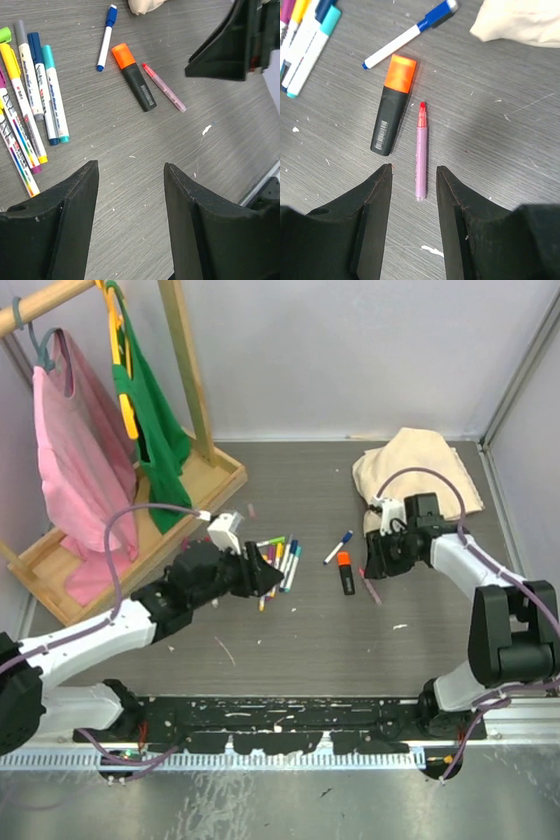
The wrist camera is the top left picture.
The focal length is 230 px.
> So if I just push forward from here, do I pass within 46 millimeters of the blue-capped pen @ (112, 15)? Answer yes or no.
yes
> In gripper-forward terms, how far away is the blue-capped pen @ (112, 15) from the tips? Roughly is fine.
279 millimeters
